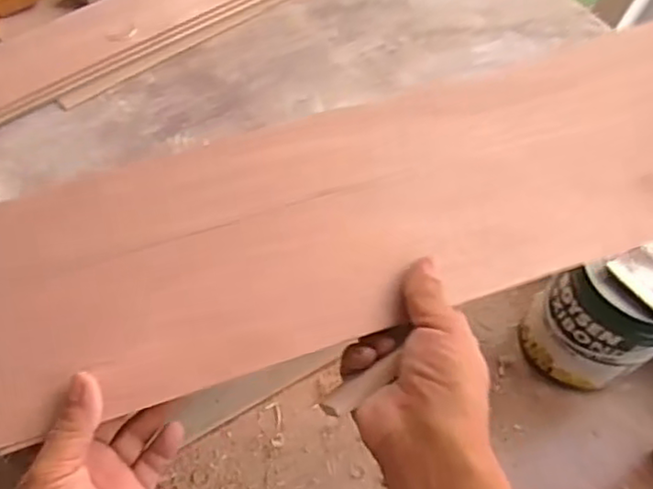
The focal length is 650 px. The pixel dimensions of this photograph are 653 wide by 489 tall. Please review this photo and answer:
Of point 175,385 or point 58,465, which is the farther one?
point 175,385

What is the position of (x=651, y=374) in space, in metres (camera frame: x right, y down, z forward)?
(0.473, 0.208, 1.095)

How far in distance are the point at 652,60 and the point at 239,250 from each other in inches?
13.00

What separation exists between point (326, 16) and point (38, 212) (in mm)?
410

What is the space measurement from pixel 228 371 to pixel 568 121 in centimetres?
30.3

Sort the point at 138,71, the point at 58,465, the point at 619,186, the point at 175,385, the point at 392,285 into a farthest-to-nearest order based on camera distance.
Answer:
1. the point at 138,71
2. the point at 619,186
3. the point at 392,285
4. the point at 175,385
5. the point at 58,465

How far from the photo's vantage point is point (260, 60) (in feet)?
2.130

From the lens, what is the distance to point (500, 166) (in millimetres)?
505

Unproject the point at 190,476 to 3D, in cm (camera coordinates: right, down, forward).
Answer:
(-19.1, 32.7, 86.6)

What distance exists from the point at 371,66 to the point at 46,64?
0.303m

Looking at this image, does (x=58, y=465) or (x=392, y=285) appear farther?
(x=392, y=285)

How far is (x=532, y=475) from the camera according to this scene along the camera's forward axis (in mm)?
974

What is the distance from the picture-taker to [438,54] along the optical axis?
2.303 ft

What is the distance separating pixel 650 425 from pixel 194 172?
0.907 metres

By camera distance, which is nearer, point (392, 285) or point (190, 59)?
point (392, 285)

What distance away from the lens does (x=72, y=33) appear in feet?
1.987

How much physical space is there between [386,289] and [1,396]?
0.840 ft

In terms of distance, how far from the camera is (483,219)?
489 mm

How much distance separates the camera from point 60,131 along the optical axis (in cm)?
56.7

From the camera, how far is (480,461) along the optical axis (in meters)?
0.380

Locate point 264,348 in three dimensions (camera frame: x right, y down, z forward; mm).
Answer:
(-42, 69, 424)

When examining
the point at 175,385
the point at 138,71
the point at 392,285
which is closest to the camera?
the point at 175,385

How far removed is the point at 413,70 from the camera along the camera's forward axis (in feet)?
2.233
